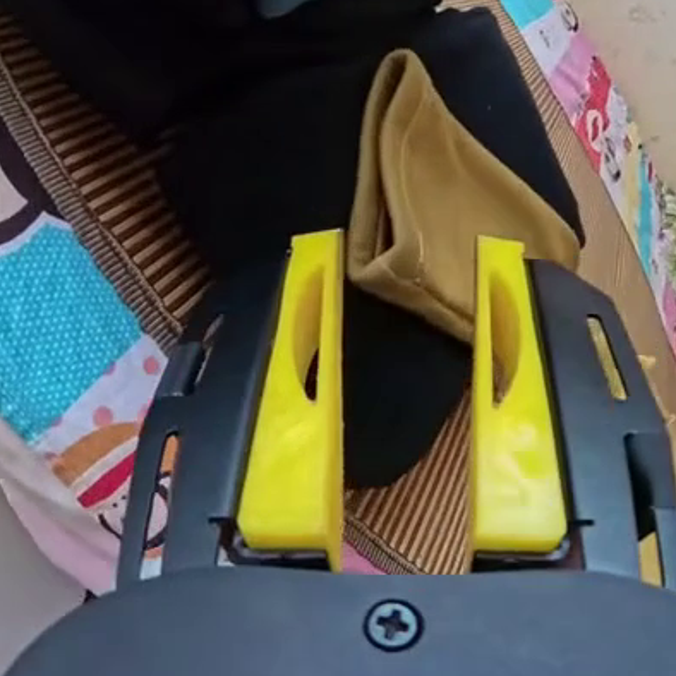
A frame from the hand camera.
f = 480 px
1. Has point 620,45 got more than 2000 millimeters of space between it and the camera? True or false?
false
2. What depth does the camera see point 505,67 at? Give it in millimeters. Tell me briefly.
Point 505,67 lies at roughly 342 millimeters from the camera.
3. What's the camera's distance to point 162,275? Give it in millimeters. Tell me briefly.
Relative to the camera, point 162,275 sits at a depth of 223 millimeters.
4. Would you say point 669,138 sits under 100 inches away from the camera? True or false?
true
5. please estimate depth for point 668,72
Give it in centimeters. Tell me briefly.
The range from the camera to point 668,72 is 114.8 centimeters.
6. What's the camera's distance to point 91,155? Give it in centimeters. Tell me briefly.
Point 91,155 has a depth from the camera of 20.8 centimeters.
